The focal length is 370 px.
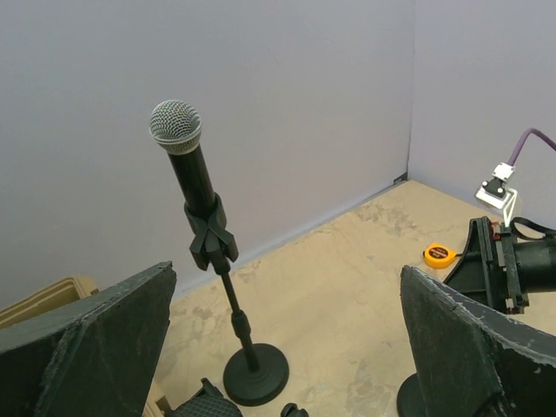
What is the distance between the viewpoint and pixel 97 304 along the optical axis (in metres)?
0.10

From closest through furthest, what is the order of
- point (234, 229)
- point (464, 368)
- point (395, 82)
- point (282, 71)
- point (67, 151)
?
point (464, 368) → point (67, 151) → point (282, 71) → point (234, 229) → point (395, 82)

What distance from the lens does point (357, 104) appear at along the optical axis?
904mm

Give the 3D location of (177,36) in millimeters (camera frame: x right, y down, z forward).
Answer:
(-166, -287, 636)

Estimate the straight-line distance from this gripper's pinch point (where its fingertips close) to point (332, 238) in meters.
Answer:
0.78

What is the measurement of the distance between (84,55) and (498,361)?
665 millimetres

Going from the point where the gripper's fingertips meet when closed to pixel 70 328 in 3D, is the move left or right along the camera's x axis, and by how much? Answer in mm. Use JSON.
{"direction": "left", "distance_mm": 50}

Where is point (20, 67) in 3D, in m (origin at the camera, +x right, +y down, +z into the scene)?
(-0.361, -0.198, 0.552)

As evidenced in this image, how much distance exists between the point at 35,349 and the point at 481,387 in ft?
0.30

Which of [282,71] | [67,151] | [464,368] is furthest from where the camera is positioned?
[282,71]

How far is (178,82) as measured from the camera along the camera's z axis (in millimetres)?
669

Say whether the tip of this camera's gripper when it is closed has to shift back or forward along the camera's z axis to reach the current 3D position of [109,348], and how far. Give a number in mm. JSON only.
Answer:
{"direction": "back", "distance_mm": 48}

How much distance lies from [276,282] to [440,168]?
0.57 meters

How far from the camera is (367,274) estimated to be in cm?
78.5

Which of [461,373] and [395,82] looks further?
[395,82]

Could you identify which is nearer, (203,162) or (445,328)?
(445,328)

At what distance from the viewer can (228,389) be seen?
1.966ft

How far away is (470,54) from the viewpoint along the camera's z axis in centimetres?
81.4

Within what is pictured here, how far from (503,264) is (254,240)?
2.006 ft

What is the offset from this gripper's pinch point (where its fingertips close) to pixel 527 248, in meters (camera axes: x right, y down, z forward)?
(0.256, 0.016, 0.218)

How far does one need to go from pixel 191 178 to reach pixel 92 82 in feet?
1.01

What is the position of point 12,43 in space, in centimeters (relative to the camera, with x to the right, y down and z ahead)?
(-36.1, -22.5, 53.8)

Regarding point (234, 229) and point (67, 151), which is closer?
point (67, 151)

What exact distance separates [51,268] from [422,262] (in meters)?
0.73

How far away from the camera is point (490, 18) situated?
2.457 feet

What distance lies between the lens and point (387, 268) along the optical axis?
0.79 metres

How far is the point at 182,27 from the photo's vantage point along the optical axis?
2.084 feet
